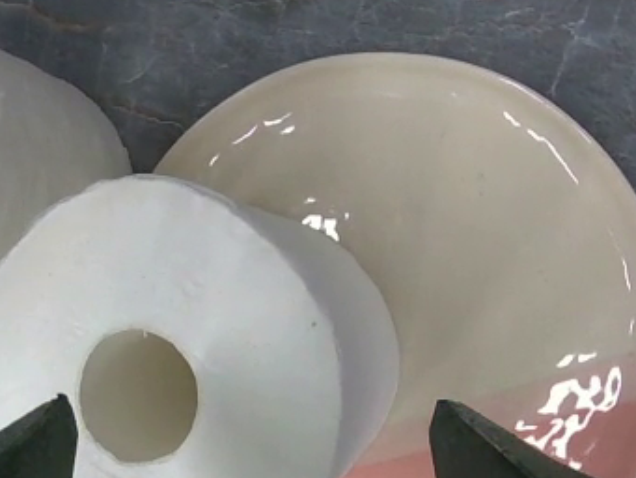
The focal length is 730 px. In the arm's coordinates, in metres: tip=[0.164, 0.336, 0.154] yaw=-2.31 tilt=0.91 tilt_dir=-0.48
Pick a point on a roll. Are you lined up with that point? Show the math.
Roll: at (217, 342)
Spot straight below the gripper: (288, 403)
Gap right in the image ≈ -0.018 m
Gap up in the image ≈ 0.014 m
Image right, in the arm's axes = (cos(yaw), sin(yaw)) = (cos(-2.31), sin(-2.31)) = (-0.674, -0.739)
Image up, in the arm's axes = (-sin(yaw), cos(yaw)) = (0.739, -0.674)
Move = gap right · image right + gap up · image up = -0.018 · (-0.674, -0.739) + 0.014 · (0.739, -0.674) = (0.022, 0.004) m
New position = tip + move = (0.164, 0.336) + (0.022, 0.004) = (0.186, 0.340) m
Distance to move = √(0.022² + 0.004²) = 0.022 m
Lined up (within 0.02 m)? 0.022 ≥ 0.02, so no
